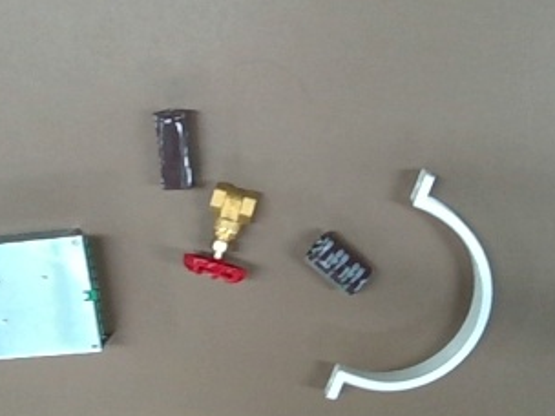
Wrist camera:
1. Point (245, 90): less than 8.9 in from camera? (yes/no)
no
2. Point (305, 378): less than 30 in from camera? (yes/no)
yes
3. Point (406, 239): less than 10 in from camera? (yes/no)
no
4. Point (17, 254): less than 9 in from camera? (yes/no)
no
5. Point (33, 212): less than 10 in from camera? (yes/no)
no
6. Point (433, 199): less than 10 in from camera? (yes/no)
no
